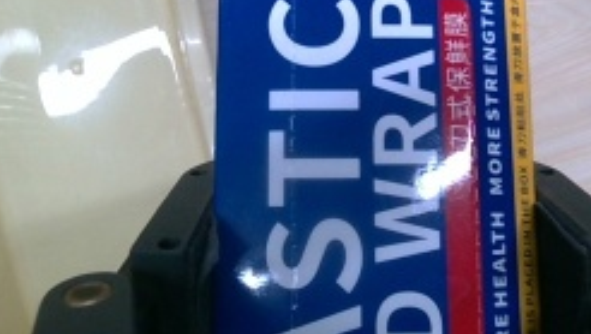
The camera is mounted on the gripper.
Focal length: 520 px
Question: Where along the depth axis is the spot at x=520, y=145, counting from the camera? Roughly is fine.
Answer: about 85 mm

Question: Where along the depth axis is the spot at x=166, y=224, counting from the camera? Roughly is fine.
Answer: about 79 mm

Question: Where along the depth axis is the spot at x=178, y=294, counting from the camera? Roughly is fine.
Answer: about 73 mm

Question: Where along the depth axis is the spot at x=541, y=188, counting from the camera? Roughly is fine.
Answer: about 88 mm

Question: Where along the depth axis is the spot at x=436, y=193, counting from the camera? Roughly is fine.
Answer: about 84 mm

